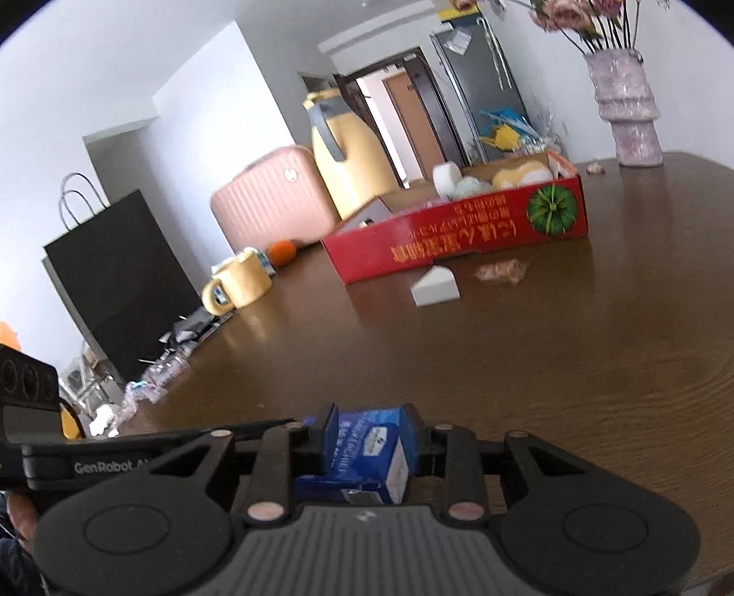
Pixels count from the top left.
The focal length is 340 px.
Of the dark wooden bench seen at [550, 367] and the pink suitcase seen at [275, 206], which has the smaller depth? the dark wooden bench
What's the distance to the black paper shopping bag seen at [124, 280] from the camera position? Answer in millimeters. 538 mm
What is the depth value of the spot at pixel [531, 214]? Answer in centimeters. 31.9 cm
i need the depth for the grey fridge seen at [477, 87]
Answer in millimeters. 2325 mm
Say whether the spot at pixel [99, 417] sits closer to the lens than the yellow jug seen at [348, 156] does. yes
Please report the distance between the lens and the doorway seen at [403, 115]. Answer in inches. 167.7 in
